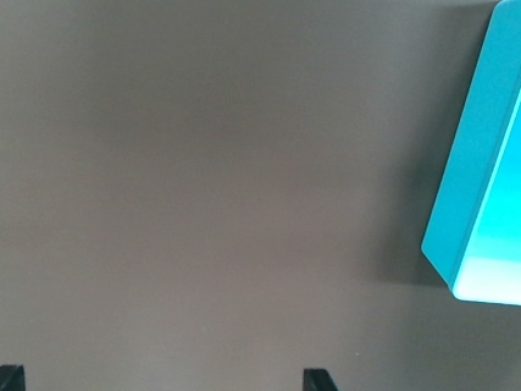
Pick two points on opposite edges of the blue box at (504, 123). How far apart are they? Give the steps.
Real size ≈ 32.1 cm
Edge pixels: (504, 0), (504, 302)
Apparent size = 302 - 0 = 302 px
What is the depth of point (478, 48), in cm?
52.0
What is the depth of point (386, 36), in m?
0.515
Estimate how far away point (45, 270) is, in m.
0.604
